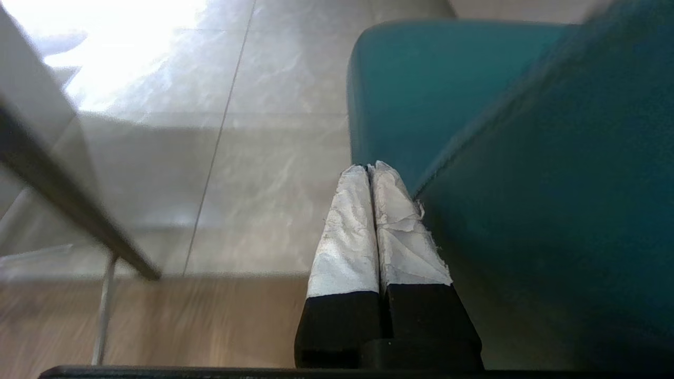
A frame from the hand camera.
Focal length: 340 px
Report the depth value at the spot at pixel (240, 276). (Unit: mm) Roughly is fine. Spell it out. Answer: eight hundred five millimetres
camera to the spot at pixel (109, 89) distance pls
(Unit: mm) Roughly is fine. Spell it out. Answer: one thousand one hundred ninety-nine millimetres
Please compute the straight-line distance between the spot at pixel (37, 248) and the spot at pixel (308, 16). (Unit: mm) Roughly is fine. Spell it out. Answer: one thousand three hundred ninety-five millimetres
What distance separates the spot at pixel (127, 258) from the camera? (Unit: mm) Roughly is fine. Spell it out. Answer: six hundred sixty-nine millimetres
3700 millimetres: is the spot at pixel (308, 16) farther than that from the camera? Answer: no
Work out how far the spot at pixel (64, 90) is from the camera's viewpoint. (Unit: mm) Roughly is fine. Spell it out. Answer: one thousand one hundred eighty-five millimetres
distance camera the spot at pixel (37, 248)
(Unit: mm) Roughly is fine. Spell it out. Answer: eight hundred eight millimetres
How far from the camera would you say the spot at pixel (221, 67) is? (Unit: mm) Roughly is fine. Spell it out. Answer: one thousand three hundred twenty-two millimetres
